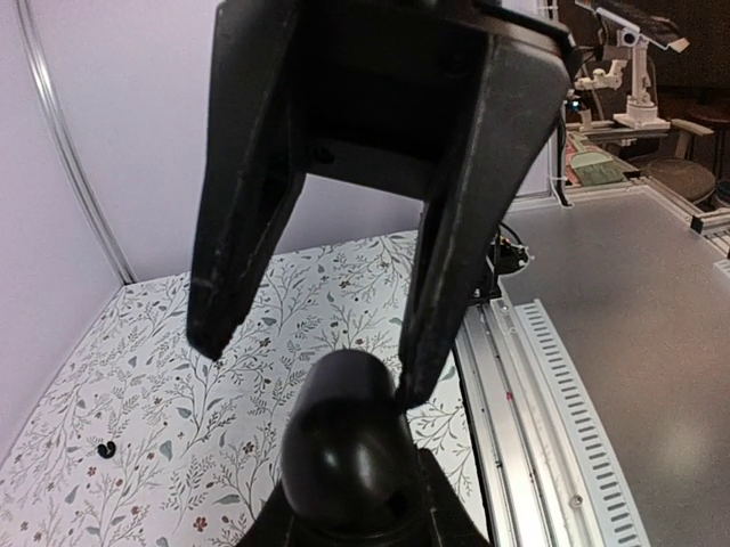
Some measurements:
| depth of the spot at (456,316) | 6.9 centimeters. |
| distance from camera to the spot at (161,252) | 84.1 centimeters. |
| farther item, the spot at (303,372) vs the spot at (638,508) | The spot at (303,372). |
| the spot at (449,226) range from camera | 6.9 centimeters. |
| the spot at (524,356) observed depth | 42.0 centimeters. |
